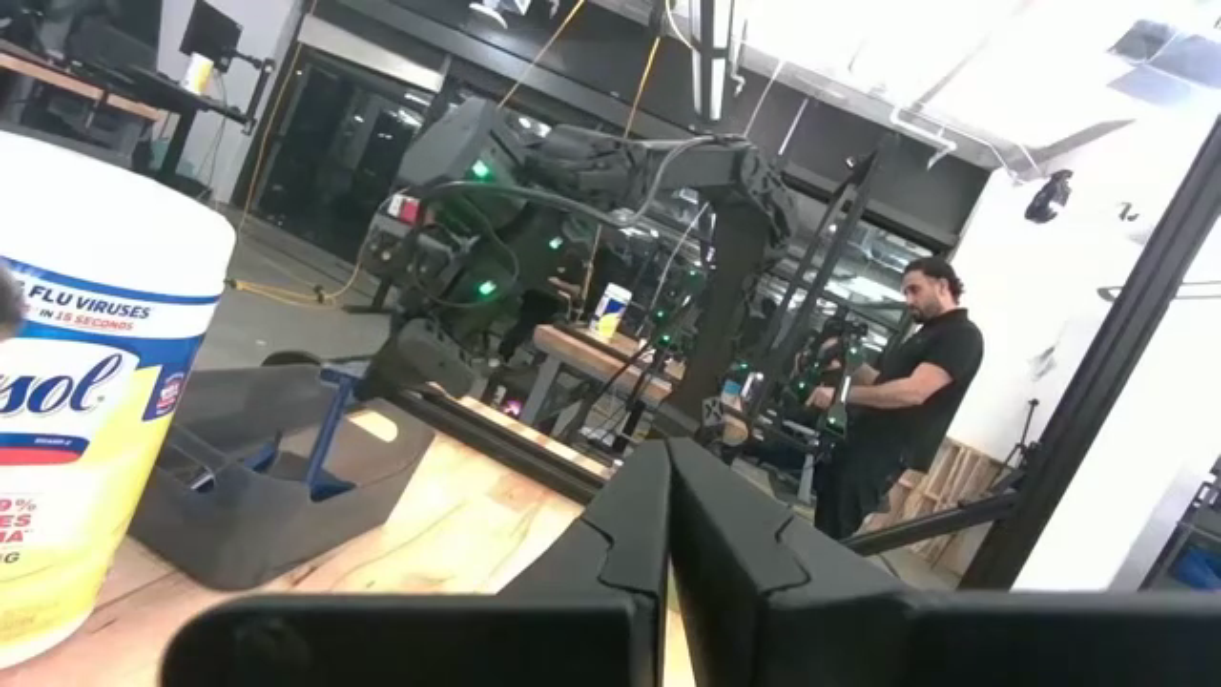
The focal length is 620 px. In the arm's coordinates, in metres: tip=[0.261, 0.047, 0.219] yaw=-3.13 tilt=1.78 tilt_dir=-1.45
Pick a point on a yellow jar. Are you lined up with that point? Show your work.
Yellow jar: at (86, 449)
Where the gripper would land if lowered vertically: below the picture
Gap right in the picture ≈ -0.184 m
Gap up in the picture ≈ 0.127 m
Picture right, in the arm's axes = (cos(yaw), sin(yaw)) = (cos(-3.13), sin(-3.13)) = (-1.000, -0.012)
Picture up, in the arm's axes = (-sin(yaw), cos(yaw)) = (0.012, -1.000)
Move = gap right · picture right + gap up · picture up = -0.184 · (-1.000, -0.012) + 0.127 · (0.012, -1.000) = (0.186, -0.125) m
Target = tip + move = (0.261, 0.047) + (0.186, -0.125) = (0.447, -0.078) m
Length of the move = √(0.186² + (-0.125)²) = 0.224 m
Lined up (within 0.02 m)? 0.224 ≥ 0.02, so no
